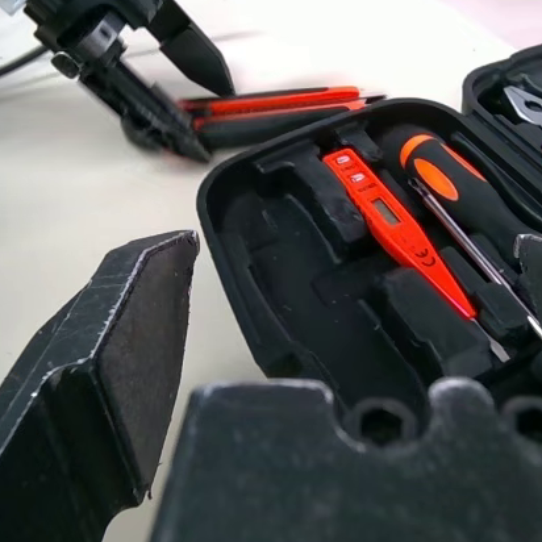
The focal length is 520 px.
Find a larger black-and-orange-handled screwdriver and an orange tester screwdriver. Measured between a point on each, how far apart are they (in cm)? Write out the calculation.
Larger black-and-orange-handled screwdriver: pixel (411, 146), depth: about 25.4 cm
Orange tester screwdriver: pixel (392, 225), depth: about 22.3 cm
Offset in the image plane: about 4.1 cm
Depth offset = 25.4 - 22.3 = 3.1 cm
Distance = sqrt(offset in the image plane^2 + depth offset^2) = sqrt(4.1^2 + 3.1^2) = 5.1 cm
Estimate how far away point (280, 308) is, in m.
0.21
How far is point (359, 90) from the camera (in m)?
0.31
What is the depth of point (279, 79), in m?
0.33
